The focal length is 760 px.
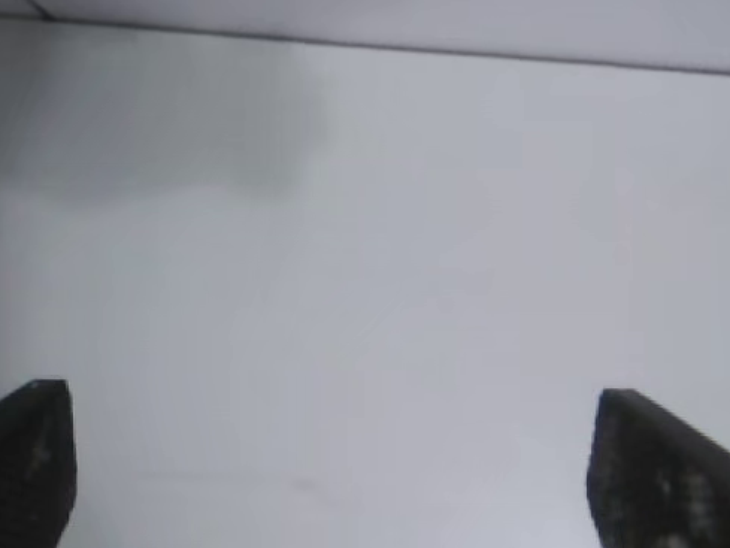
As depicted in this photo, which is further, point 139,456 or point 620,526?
point 139,456

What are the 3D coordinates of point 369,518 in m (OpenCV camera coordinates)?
(0.001, 0.090, 0.287)

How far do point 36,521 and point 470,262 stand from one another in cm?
20.8

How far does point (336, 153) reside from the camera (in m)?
0.291

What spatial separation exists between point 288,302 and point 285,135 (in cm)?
6.4

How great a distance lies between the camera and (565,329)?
29.3cm

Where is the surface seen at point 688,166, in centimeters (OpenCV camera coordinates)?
(12.3, -4.1, 29.8)

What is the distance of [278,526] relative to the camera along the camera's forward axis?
285 mm

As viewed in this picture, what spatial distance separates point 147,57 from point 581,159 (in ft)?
0.560

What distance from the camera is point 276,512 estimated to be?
286 mm

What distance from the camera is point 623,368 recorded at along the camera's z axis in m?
0.294

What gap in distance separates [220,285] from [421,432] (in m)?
0.093

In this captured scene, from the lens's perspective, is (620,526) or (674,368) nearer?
(620,526)

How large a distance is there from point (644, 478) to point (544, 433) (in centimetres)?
19.0

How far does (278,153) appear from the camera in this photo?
0.290 meters

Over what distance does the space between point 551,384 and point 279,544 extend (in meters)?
0.116

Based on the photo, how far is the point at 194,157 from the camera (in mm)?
289

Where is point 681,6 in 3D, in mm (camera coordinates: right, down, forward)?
(106, -90, 259)

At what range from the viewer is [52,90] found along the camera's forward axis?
0.285 meters

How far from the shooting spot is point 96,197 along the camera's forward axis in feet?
0.940
